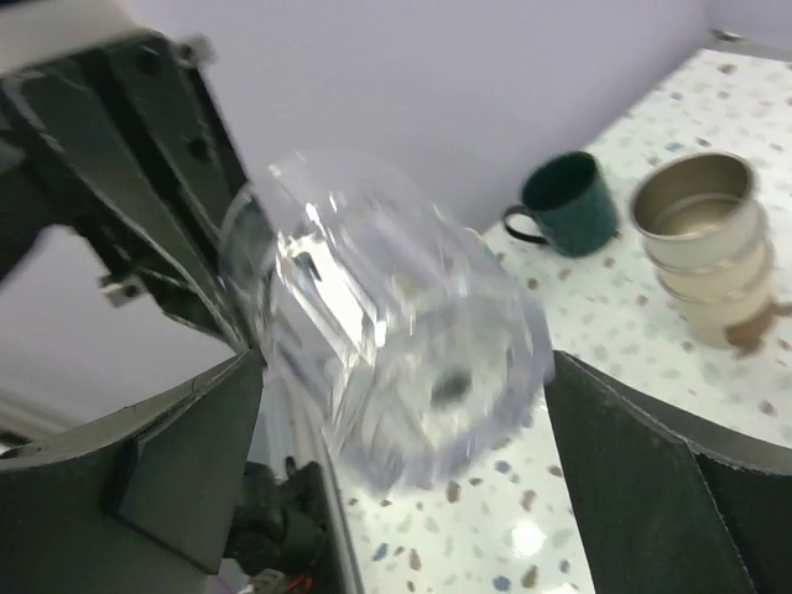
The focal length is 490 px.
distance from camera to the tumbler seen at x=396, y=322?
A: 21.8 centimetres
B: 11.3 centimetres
B
